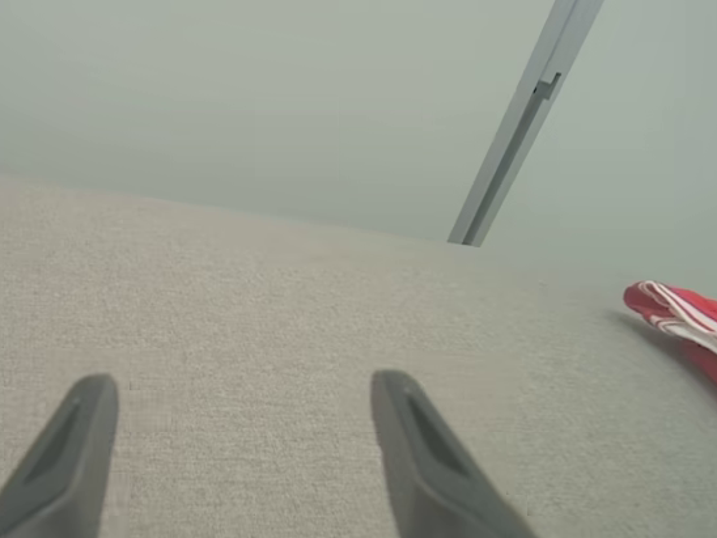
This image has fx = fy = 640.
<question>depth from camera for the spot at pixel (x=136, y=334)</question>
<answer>30.8 cm</answer>
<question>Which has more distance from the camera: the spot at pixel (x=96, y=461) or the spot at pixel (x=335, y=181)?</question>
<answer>The spot at pixel (x=335, y=181)</answer>
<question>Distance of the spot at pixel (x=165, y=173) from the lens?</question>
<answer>74.8 cm</answer>
